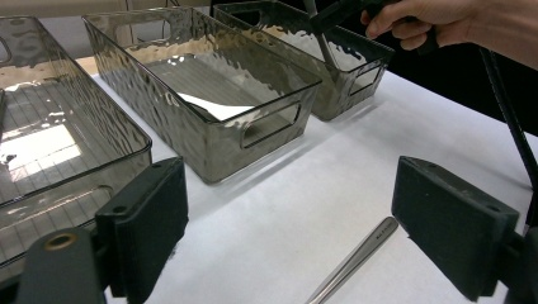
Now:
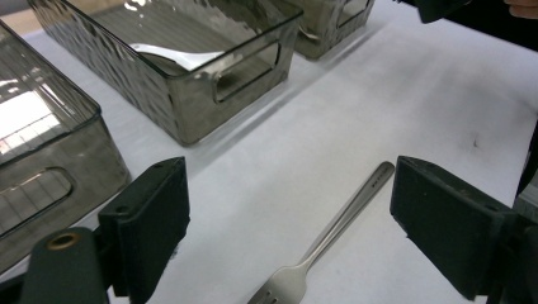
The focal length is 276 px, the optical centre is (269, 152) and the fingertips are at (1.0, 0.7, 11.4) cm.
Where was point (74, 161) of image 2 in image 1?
[121, 183]
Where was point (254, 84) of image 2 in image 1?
[274, 136]
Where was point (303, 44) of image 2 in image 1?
[318, 107]
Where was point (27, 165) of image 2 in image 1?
[85, 181]
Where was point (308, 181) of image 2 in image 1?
[318, 227]
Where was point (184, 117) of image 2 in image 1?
[213, 158]
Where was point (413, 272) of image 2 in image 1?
out of view
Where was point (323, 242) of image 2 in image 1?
[330, 285]
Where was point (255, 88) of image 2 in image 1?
[275, 139]
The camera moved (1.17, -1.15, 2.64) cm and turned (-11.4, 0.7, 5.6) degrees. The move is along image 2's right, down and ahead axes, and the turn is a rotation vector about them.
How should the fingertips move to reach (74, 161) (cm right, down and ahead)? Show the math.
Match in image 1: (121, 183)
Lens distortion: small
Corrected for the turn = (121, 183) rotated by (11.4, -0.7, -5.6) degrees = (119, 142)
Shift in x = 119 - 74 = 45 px
Pixels from centre = 119 - 269 = -150 px
Depth = (focal length * move right - pixels from centre * move ahead) / shift = (276 * 1.17 - (-150) * 2.64) / 45 = (322.92 - (-396)) / 45 = 718.92 / 45 = 16.0 cm
Right of the camera = (x - centre x) * depth / focal length = (74 - 269) * 16.0 / 276 = -11.3 cm
Down from the camera = (y - centre y) * depth / focal length = (161 - 152) * 16.0 / 276 = 0.5 cm
Offset = (right, down, depth) - fingertips = (-11.3, 0.5, 16.0) - (1.0, 0.7, 11.4) = (-12.3, -0.2, 4.6) cm
Between the fingers? no
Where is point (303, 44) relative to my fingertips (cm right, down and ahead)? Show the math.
Match in image 1: (318, 107)
Lens distortion: small
Corrected for the turn = (318, 107) rotated by (11.4, -0.7, -5.6) degrees = (310, 43)
Shift in x = 310 - 303 = 7 px, too small to triangulate
Estimated depth: about 33.4 cm
Right of the camera = (x - centre x) * depth / focal length = (303 - 269) * 33.4 / 276 = 4.1 cm
Down from the camera = (y - centre y) * depth / focal length = (44 - 152) * 33.4 / 276 = -13.1 cm
Offset = (right, down, depth) - fingertips = (4.1, -13.1, 33.4) - (1.0, 0.7, 11.4) = (3.1, -13.8, 22.0) cm
Between the fingers? no
